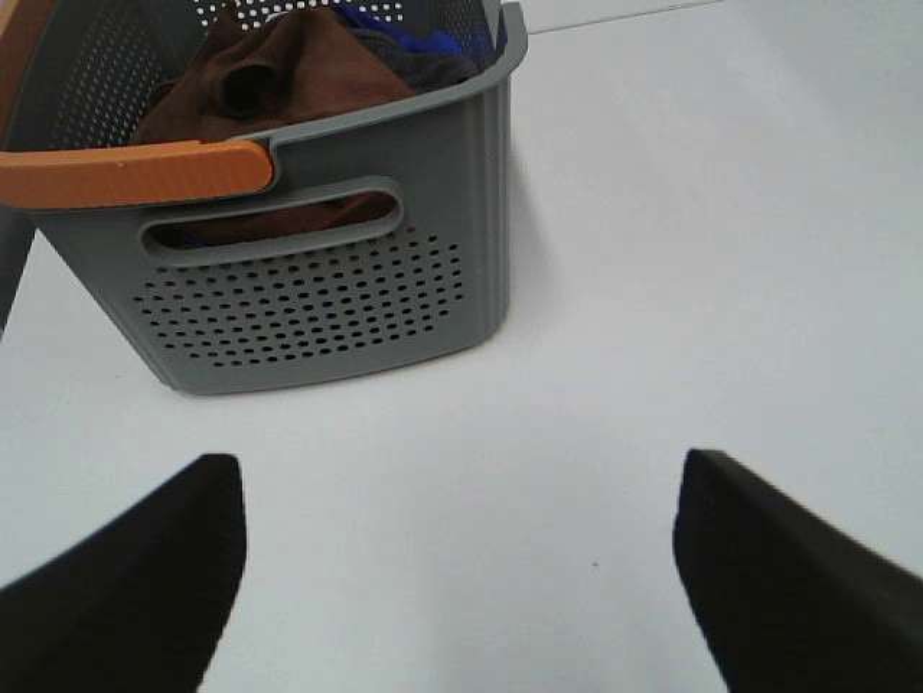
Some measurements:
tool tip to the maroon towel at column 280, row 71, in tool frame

Left: 10.4 centimeters / up: 5.6 centimeters / forward: 36.4 centimeters.

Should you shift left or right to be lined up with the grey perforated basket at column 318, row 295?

Left.

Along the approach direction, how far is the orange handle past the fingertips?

Approx. 19.6 centimeters.

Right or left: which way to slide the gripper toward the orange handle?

Left.

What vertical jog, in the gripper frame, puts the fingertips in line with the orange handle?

Up: 2.4 centimeters.

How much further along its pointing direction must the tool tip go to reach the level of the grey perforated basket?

Approx. 25.6 centimeters.

